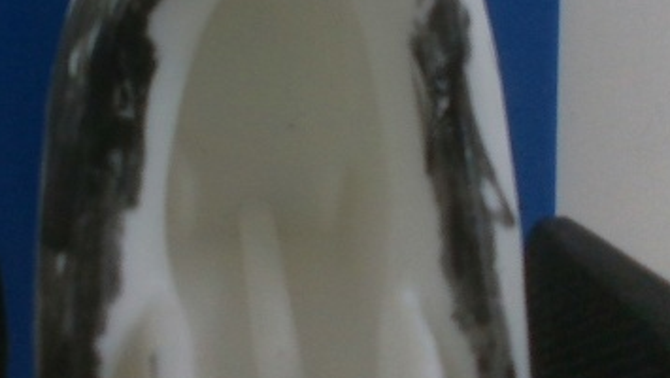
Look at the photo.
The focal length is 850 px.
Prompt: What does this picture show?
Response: A close-up of a hollow white object with dark smudged streaks along both sides, in front of a blue area, with a black textured gripper finger at the right.

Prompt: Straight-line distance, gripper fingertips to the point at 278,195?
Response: 0.036 m

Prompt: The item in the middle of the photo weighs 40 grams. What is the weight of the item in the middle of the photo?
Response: 40 grams

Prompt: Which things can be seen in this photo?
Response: white hollow object, blue surface, black gripper finger

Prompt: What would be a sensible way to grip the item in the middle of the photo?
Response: gently, by its side wall

